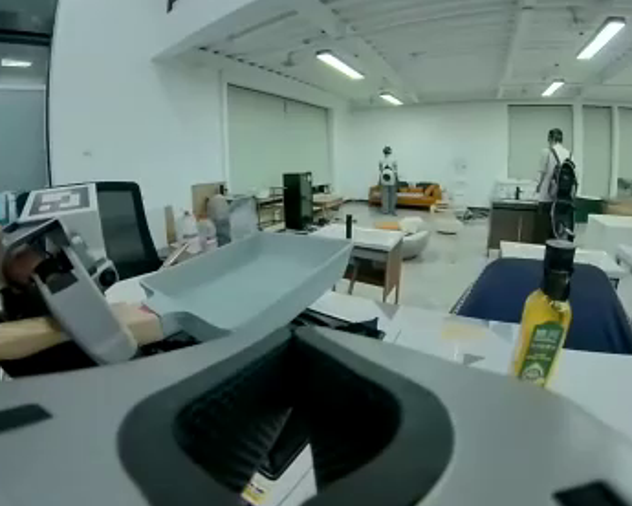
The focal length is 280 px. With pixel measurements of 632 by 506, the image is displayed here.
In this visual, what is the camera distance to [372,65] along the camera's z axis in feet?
11.471

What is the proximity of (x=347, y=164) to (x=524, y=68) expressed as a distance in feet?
13.769

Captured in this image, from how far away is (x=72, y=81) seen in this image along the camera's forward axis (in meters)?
1.879

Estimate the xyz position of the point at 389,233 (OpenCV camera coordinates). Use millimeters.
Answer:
(534, -131, 1998)

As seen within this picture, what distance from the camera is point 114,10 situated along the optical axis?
6.181 feet

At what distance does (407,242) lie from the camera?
3277 mm

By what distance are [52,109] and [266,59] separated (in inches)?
120.44

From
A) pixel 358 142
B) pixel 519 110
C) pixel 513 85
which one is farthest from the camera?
pixel 358 142

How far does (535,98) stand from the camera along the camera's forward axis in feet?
13.324

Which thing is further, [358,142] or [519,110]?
[358,142]

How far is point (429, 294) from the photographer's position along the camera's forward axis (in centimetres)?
262.3

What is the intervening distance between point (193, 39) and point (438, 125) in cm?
499.8

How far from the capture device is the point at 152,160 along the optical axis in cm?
292.9

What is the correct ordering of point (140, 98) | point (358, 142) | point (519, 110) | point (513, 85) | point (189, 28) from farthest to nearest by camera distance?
1. point (358, 142)
2. point (519, 110)
3. point (513, 85)
4. point (140, 98)
5. point (189, 28)

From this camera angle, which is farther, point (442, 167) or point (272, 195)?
point (442, 167)

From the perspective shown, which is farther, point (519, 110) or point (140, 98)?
point (519, 110)

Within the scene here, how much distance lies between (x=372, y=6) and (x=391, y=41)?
2.924ft

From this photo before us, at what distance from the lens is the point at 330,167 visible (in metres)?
6.489

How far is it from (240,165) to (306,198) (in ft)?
4.504

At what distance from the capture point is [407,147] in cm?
569.2

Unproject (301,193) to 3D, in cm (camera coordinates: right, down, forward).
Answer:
(-25.8, -105.7, 484.9)

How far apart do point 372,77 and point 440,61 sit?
130.6 cm

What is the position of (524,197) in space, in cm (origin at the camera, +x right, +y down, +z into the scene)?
(281.8, -63.3, 322.3)
